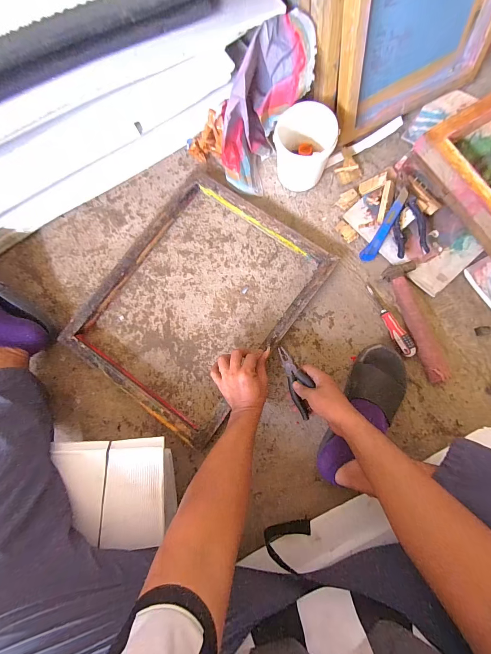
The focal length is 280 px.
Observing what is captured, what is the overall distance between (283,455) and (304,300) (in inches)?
13.00

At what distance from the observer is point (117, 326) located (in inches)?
25.44

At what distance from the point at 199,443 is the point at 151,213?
21.02 inches

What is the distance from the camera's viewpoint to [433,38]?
0.578 meters

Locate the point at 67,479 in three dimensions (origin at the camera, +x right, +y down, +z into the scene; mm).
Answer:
(-295, 253, 468)

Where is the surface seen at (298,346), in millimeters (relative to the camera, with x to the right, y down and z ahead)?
(117, 43, 625)

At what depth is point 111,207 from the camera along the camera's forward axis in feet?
2.223

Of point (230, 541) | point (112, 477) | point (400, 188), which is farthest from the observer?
point (400, 188)

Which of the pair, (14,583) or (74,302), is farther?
(74,302)

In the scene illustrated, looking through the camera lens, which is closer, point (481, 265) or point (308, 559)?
point (308, 559)

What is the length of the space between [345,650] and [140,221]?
781 mm

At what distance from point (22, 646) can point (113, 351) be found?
1.461 ft

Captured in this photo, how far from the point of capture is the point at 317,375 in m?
0.527

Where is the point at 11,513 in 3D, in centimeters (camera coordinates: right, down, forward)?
(-34.0, 27.1, 41.0)

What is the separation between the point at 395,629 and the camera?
27.1 cm

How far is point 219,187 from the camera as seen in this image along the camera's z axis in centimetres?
64.5

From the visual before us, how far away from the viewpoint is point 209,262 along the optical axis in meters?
0.658

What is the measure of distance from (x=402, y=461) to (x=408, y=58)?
78.1cm

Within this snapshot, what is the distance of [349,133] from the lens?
633 millimetres

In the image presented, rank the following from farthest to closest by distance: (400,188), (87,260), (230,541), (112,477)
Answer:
(87,260) → (400,188) → (112,477) → (230,541)

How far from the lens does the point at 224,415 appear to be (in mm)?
575

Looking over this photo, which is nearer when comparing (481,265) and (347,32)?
(347,32)

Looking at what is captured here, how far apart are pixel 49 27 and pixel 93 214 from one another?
12.73 inches
